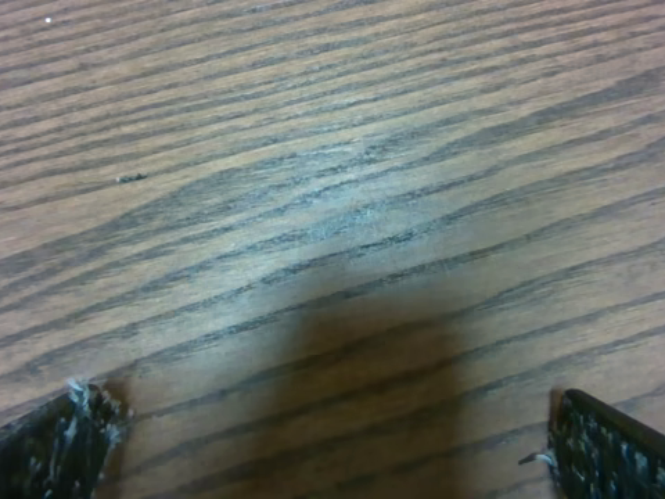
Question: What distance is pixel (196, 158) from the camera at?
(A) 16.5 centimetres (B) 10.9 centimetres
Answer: B

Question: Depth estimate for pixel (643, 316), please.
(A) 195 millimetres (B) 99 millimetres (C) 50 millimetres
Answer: B

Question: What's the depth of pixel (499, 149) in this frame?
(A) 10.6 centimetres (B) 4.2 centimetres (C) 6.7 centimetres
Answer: A

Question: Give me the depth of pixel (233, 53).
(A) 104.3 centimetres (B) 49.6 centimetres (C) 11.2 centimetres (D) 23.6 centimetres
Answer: C

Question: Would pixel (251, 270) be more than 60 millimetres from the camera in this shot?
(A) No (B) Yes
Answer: B

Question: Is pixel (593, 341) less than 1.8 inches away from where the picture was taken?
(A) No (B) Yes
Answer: A

